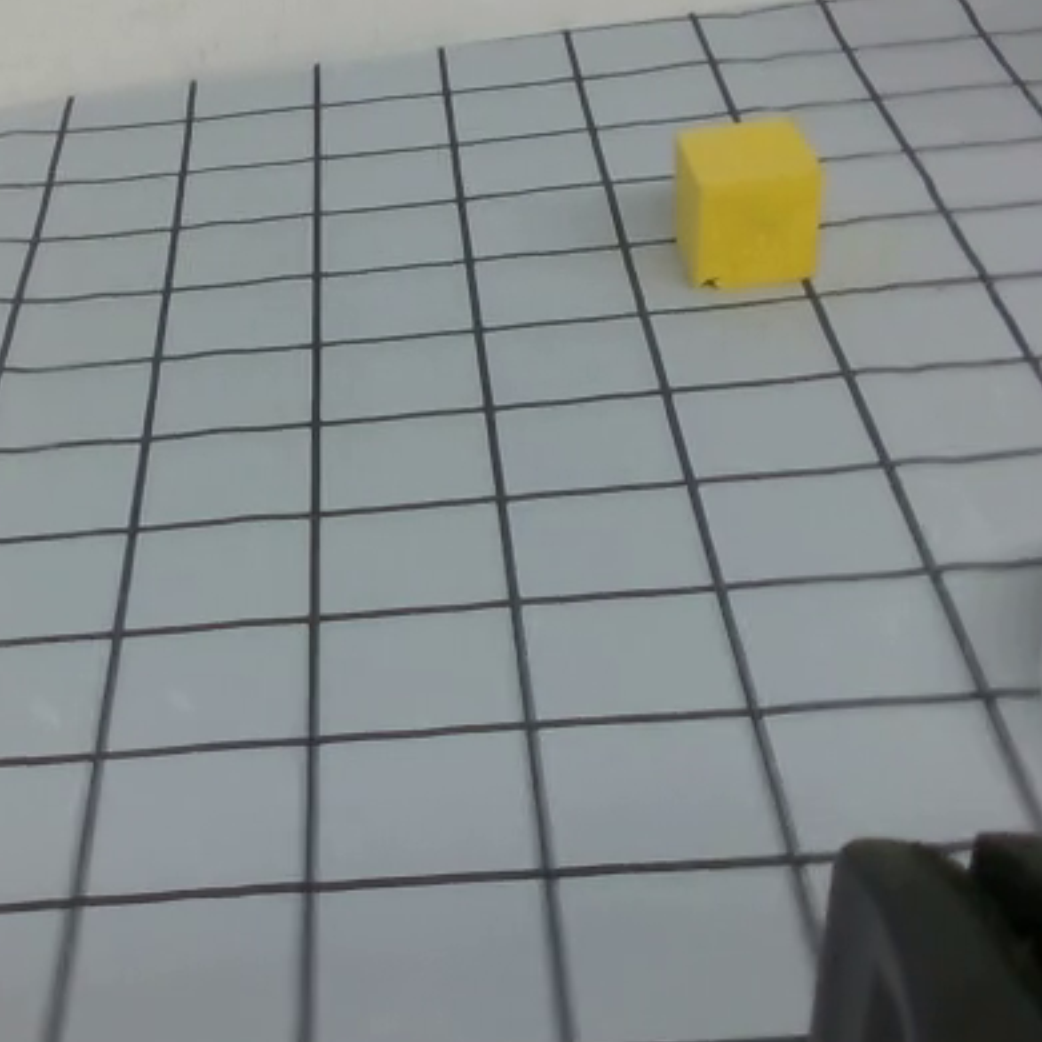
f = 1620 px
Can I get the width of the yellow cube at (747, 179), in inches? Maybe 1.6 in.
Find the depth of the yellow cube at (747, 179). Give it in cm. That's 46.6 cm.
